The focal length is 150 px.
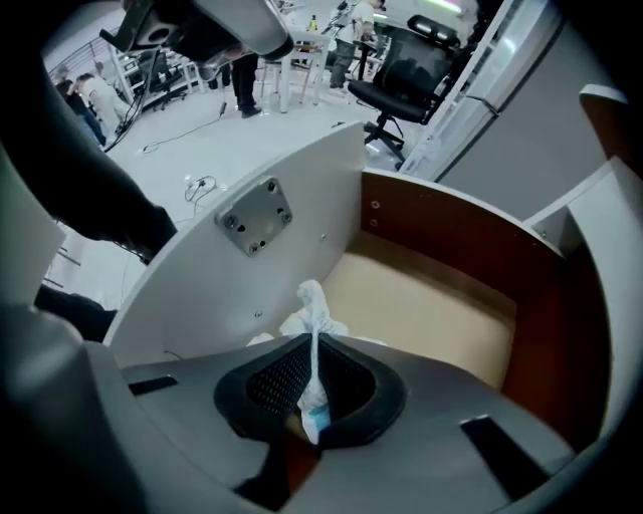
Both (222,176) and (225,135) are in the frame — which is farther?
(225,135)

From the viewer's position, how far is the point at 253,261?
0.096 metres

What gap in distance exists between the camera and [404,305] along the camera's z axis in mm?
161

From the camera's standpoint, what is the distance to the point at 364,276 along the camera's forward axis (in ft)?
0.631

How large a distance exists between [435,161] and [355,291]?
53.0 centimetres

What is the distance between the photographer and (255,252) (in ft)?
0.296

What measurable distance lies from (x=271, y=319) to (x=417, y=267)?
18.9cm

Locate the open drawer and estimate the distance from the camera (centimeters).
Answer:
[442,302], 15.1 centimeters

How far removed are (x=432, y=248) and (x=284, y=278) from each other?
0.187 meters

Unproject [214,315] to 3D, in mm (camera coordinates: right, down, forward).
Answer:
(-70, 39, 85)

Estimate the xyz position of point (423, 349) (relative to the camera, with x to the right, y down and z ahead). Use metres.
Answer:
(0.111, 0.100, 0.129)

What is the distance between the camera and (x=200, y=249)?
66 millimetres

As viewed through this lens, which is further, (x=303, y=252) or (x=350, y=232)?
(x=350, y=232)

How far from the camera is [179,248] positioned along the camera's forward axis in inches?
2.23

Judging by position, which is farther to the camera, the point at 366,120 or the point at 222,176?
the point at 366,120

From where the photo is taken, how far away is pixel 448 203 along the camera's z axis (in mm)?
122

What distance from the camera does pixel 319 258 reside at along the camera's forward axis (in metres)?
0.169

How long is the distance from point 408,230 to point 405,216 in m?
0.022
